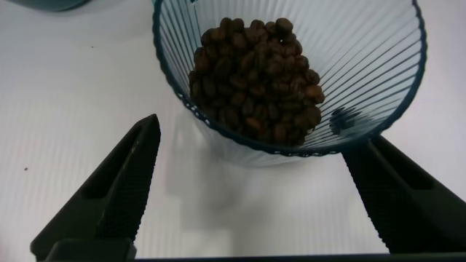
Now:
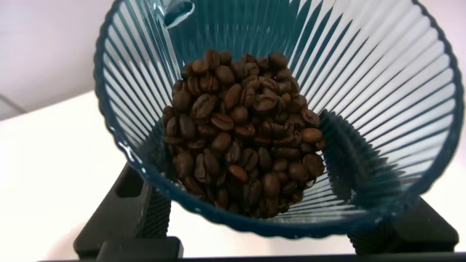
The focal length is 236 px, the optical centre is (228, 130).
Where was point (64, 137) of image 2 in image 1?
out of view
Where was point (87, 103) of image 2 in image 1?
out of view
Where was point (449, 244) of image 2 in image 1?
on the gripper
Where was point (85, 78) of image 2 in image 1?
out of view
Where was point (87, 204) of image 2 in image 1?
out of view
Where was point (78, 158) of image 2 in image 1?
out of view
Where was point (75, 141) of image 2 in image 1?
out of view
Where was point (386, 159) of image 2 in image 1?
moved
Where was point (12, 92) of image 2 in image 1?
out of view
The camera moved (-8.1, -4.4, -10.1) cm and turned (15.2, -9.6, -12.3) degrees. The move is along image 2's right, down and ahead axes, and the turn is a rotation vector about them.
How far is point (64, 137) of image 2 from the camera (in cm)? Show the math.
Same point in image 1: out of view, so can't triangulate
Depth by eye ≈ 31.7 cm
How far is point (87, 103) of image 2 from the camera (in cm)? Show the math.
Same point in image 1: out of view, so can't triangulate
Depth by eye ≈ 34.2 cm
